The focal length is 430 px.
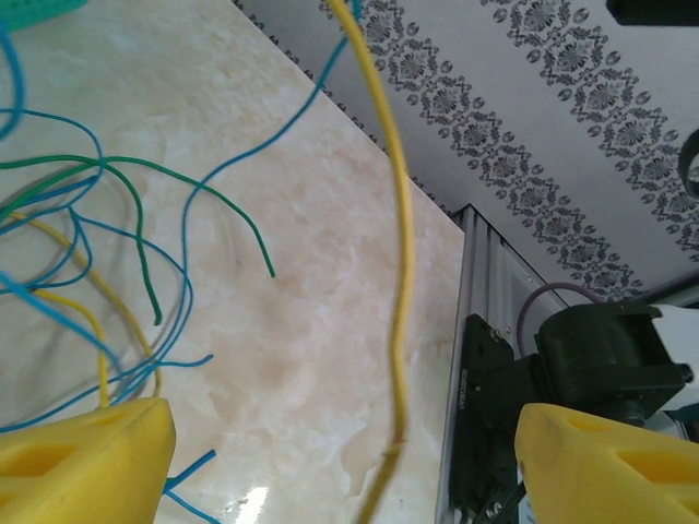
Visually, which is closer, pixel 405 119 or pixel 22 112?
pixel 22 112

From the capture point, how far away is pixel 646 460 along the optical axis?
7.1 cm

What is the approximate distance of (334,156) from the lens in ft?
1.445

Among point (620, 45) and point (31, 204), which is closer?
point (31, 204)

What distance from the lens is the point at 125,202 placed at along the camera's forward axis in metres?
0.257

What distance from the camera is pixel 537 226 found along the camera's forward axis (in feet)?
1.987

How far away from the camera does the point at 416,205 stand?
1.655ft

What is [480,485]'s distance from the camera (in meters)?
0.325

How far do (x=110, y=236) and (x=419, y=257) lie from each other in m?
0.299

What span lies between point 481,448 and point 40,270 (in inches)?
12.94

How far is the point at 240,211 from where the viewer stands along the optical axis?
315 millimetres

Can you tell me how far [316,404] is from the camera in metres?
0.275

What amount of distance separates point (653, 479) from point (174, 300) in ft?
0.756

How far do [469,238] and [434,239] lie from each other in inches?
3.49

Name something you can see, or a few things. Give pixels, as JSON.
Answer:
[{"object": "yellow cable", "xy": [404, 284]}]

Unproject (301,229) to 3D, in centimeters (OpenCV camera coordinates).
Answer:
(-3.3, -2.9, 35.0)

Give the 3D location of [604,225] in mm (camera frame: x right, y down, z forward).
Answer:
(356, -55, 578)

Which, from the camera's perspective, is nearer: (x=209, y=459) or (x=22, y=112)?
(x=209, y=459)
